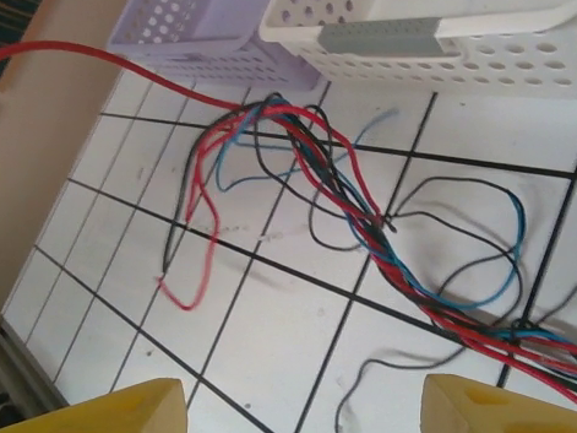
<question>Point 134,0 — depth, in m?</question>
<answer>0.519 metres</answer>
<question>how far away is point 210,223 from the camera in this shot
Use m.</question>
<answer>0.424 metres</answer>
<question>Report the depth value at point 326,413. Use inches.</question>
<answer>11.2 inches</answer>
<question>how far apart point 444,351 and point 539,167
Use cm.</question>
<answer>11.2 centimetres</answer>
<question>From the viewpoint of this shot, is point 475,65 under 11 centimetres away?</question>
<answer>No</answer>
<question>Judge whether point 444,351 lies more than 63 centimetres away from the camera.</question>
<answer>No</answer>
